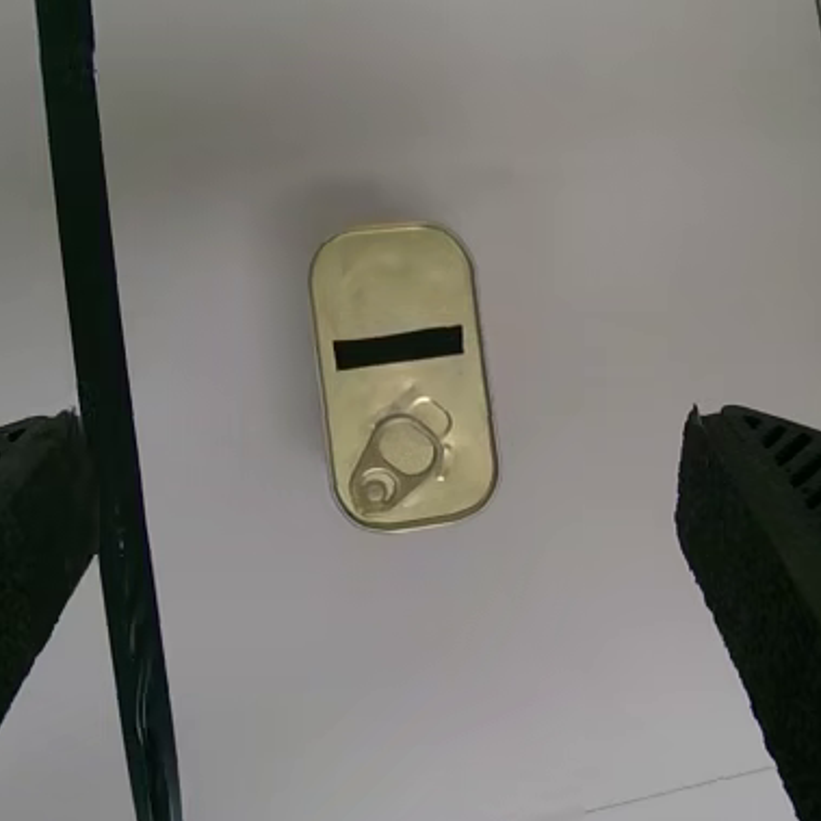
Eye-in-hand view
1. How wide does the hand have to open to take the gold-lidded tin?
Approximately 54mm.
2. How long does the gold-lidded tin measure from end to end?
Approximately 100mm.
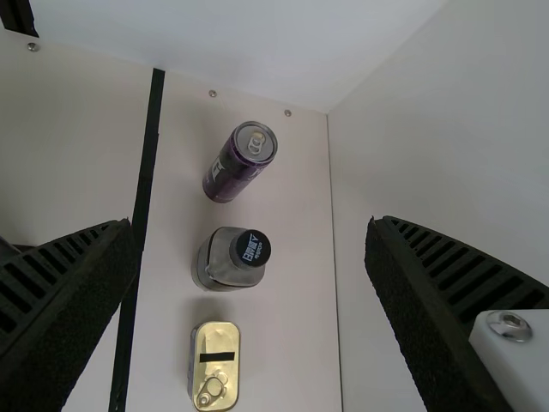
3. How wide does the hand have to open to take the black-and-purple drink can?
Approximately 53mm.
